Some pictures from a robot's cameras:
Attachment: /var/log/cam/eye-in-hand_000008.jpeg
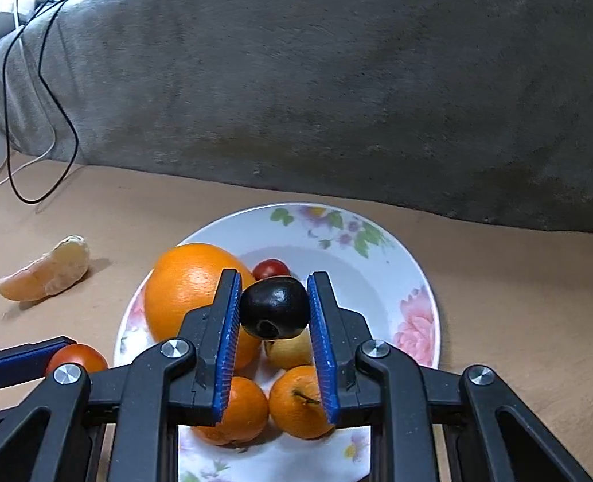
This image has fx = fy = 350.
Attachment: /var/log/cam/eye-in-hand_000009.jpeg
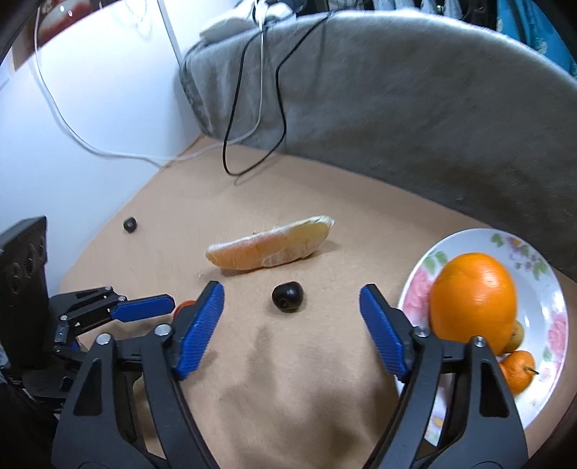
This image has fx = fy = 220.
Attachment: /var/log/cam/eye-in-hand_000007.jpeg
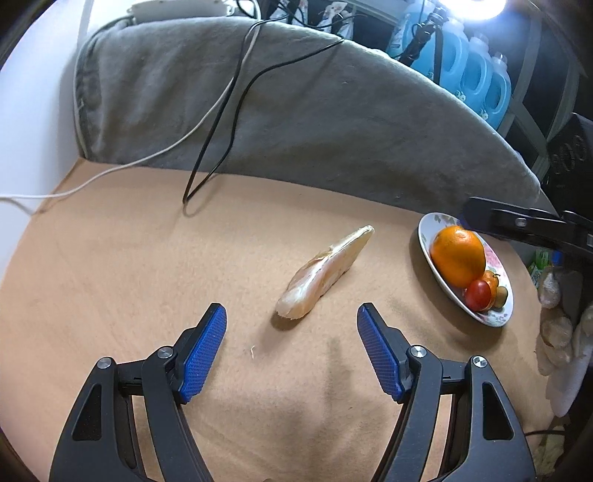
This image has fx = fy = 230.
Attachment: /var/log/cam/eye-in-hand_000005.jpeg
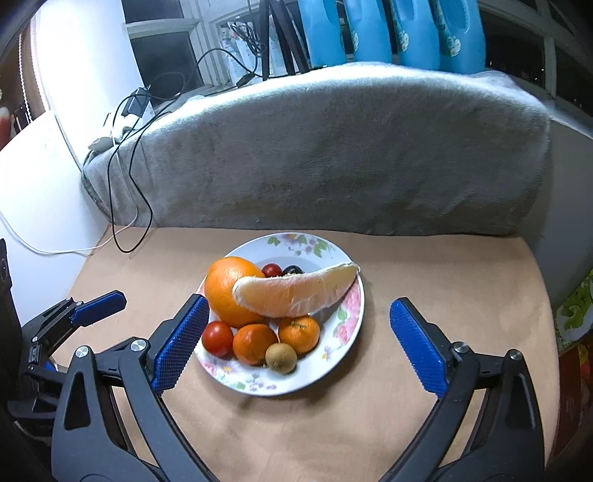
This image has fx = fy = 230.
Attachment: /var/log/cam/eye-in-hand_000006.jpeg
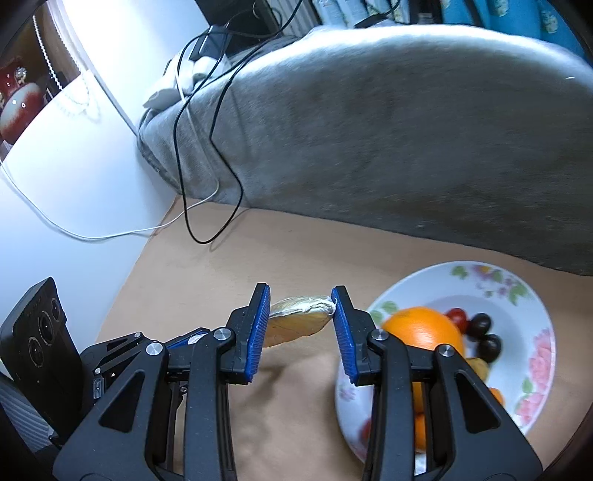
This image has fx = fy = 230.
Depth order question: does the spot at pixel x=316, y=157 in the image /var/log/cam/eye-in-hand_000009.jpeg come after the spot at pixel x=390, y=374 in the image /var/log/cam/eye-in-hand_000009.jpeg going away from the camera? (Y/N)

Y

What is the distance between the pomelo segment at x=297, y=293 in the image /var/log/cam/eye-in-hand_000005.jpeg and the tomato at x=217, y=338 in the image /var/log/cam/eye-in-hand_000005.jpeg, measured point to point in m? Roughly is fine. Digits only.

0.08

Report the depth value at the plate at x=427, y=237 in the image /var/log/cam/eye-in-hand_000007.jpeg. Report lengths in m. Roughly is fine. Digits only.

0.24

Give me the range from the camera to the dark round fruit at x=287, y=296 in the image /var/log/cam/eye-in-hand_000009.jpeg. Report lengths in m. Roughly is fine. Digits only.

0.16

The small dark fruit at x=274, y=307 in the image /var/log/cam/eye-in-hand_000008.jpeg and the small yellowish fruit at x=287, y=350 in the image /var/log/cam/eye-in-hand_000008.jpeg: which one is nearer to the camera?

small dark fruit

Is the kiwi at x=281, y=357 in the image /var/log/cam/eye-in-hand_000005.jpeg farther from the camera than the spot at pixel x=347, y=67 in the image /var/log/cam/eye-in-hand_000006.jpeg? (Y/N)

Y

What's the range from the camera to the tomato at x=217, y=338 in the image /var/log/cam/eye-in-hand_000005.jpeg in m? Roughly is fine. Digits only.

0.17

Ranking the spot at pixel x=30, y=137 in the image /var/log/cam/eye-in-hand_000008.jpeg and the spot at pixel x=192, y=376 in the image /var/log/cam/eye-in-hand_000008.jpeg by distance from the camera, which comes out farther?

spot at pixel x=30, y=137 in the image /var/log/cam/eye-in-hand_000008.jpeg

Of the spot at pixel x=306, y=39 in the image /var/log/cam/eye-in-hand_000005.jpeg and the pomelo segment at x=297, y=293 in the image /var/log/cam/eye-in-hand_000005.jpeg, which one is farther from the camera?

spot at pixel x=306, y=39 in the image /var/log/cam/eye-in-hand_000005.jpeg

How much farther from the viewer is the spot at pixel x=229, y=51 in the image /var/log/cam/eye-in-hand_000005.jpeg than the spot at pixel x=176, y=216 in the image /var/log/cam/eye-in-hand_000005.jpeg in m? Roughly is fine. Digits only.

0.17

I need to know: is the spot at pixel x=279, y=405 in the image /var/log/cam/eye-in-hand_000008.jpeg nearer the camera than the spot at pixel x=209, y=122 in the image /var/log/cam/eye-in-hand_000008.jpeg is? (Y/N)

Y

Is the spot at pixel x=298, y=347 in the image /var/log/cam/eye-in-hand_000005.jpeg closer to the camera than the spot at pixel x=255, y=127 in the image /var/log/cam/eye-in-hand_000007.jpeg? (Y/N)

Y

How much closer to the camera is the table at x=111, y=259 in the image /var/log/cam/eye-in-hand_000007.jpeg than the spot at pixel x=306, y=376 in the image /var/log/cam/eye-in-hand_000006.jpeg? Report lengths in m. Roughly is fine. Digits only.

0.03

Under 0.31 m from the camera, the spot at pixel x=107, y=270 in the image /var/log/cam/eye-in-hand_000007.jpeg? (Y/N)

Y

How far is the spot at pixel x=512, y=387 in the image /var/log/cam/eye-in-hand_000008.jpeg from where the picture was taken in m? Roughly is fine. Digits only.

0.15

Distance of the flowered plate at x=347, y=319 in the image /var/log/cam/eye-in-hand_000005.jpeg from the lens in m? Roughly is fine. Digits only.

0.18

